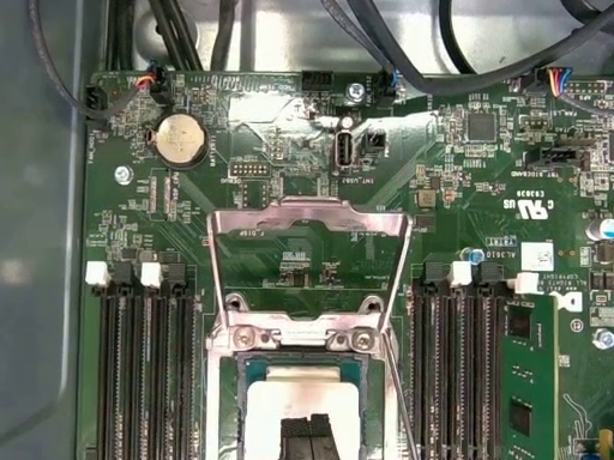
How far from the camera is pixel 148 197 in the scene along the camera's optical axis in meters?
0.191

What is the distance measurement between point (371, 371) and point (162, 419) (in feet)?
0.277

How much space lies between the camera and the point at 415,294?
0.191 meters

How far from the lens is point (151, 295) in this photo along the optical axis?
180 mm

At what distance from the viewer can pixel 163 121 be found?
7.41 inches

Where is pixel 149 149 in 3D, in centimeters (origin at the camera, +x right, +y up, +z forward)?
(-6.4, 3.3, 19.1)

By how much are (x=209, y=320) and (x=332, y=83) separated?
109mm

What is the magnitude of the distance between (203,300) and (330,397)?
62 mm

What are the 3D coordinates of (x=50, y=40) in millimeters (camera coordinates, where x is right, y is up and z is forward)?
(-92, 68, 166)

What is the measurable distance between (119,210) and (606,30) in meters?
0.211

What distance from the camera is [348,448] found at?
0.178m

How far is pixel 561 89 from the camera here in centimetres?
18.3

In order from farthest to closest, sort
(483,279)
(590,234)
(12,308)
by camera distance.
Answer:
(590,234)
(483,279)
(12,308)

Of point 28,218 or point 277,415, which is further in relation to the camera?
point 277,415

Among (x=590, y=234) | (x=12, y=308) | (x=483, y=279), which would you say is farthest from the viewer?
(x=590, y=234)

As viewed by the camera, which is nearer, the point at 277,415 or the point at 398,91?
the point at 277,415

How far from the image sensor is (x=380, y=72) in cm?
18.6

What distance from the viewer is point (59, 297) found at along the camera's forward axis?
175 millimetres

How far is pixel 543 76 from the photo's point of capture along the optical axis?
0.189 m

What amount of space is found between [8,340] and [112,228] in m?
0.061

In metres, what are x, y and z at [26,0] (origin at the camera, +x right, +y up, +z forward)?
(-0.092, 0.075, 0.151)

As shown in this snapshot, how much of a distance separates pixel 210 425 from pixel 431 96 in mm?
160

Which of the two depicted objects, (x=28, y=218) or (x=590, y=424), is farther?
(x=590, y=424)
